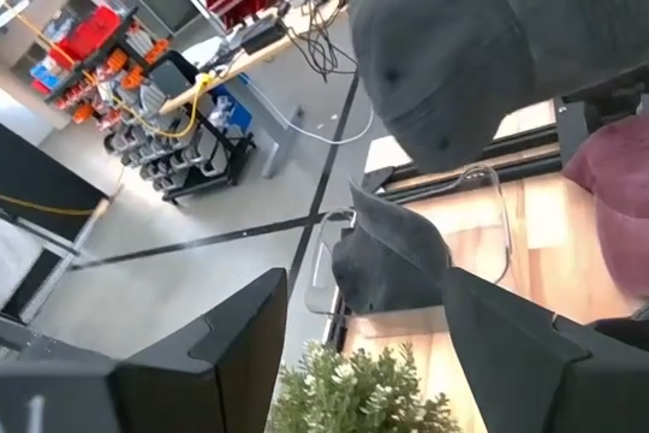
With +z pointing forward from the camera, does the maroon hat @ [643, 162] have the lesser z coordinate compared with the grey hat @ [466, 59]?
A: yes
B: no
B
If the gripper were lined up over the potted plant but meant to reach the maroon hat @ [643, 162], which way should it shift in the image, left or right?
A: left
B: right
B
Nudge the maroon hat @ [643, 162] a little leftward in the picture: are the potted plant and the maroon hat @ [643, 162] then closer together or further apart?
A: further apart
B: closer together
B
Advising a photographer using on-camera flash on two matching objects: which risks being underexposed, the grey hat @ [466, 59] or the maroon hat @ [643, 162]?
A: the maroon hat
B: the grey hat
A
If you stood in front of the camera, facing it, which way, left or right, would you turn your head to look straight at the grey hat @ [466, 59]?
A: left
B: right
A
